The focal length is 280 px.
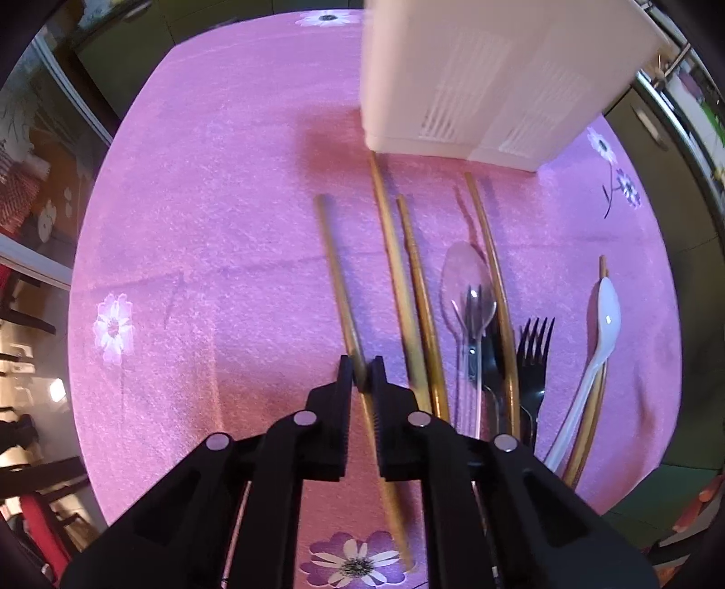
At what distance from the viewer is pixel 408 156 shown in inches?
6.09

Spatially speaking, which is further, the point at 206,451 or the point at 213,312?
the point at 213,312

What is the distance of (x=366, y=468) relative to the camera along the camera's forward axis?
118 mm

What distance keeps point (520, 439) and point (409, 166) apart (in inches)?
6.78

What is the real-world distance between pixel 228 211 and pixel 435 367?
0.454 feet

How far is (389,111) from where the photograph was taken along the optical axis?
0.118 metres

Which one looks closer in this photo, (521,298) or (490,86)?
(490,86)

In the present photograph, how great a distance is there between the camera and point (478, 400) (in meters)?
0.127

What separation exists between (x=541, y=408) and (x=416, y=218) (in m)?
0.134

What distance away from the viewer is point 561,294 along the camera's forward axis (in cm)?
14.4

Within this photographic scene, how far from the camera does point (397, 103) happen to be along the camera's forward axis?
111 millimetres

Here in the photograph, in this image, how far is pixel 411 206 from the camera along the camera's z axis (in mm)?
147

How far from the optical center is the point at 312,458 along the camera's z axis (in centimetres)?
6.8

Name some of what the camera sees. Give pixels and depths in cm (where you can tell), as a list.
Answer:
- pink tablecloth (204, 204): 13.9 cm
- wooden chopstick (333, 263): 13.7 cm
- white slotted utensil holder (476, 82): 9.2 cm
- black fork (535, 349): 13.5 cm
- clear plastic spoon (467, 277)
- white spoon (603, 326)

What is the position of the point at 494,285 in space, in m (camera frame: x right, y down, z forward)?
(0.073, -0.007, 0.139)

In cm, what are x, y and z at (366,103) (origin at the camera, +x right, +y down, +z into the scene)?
(0.4, -10.4, 12.4)

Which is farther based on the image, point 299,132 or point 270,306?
point 299,132

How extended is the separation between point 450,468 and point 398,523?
0.096 m
